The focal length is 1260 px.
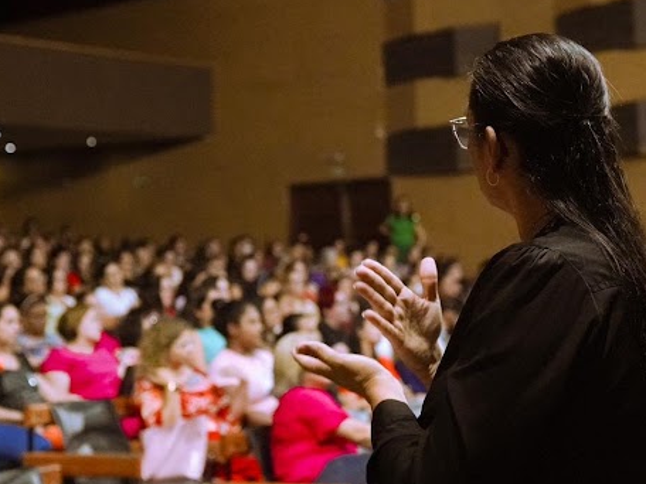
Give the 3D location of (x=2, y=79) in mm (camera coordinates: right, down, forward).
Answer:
(-3397, -1718, 13550)

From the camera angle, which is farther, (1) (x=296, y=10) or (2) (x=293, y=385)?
(1) (x=296, y=10)

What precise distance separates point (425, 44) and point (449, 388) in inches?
486

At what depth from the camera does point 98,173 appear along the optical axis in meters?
16.6

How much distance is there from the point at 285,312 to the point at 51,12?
37.8ft

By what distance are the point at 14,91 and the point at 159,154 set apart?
268 cm

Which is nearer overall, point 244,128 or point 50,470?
point 50,470

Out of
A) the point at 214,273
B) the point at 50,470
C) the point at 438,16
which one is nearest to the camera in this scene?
the point at 50,470

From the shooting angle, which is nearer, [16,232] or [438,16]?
[438,16]

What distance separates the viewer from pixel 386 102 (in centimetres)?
1392

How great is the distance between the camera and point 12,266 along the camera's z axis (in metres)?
9.11

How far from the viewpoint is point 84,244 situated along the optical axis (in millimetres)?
11428

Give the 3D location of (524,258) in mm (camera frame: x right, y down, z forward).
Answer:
(203, 16, 1257)

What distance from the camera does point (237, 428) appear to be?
5.06m

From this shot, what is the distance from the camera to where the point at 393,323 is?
1.55 m

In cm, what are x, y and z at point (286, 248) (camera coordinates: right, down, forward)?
(-39, 7, 1379)

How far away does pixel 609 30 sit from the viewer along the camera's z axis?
11767 mm

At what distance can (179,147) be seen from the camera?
622 inches

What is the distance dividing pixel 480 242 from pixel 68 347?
786cm

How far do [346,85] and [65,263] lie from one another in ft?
18.8

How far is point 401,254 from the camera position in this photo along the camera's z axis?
12711mm

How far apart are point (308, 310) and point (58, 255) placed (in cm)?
478

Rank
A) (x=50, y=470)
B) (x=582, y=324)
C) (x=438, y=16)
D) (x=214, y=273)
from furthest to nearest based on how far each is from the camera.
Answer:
(x=438, y=16) > (x=214, y=273) > (x=50, y=470) > (x=582, y=324)
